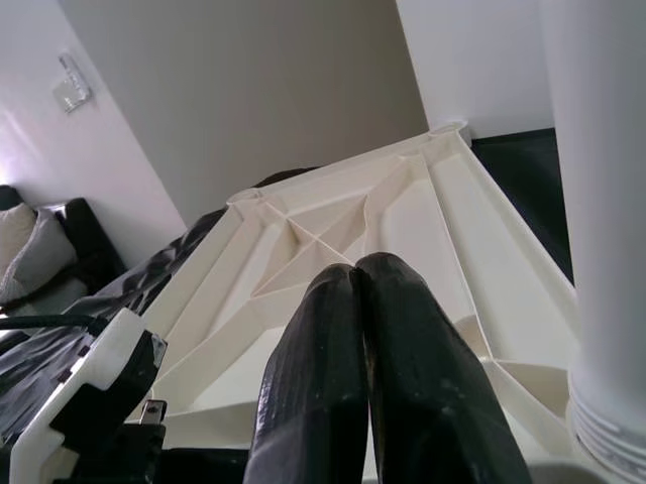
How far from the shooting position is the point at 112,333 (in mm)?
146

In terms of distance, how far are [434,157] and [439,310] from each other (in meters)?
0.469

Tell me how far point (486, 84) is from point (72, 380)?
56.0 cm

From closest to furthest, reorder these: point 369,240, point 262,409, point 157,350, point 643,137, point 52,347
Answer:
point 262,409
point 643,137
point 157,350
point 369,240
point 52,347

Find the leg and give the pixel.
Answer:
[606, 202]

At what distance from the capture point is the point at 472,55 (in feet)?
1.746

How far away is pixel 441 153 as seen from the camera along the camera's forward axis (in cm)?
51.4

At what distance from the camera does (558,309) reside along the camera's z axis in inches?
8.64

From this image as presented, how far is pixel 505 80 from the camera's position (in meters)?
0.522

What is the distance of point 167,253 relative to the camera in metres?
0.655

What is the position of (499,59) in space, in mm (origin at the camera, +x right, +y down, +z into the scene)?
(225, -224, 516)

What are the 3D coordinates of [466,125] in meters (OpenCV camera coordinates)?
(0.204, -0.156, 0.575)

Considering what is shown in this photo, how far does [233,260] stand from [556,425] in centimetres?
35.2

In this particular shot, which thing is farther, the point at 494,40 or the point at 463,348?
the point at 494,40

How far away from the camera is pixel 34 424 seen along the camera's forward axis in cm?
13.5

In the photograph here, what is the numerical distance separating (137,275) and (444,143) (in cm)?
49.3

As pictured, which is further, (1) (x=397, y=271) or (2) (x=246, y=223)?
(2) (x=246, y=223)

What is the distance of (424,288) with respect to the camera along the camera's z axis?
0.249 ft
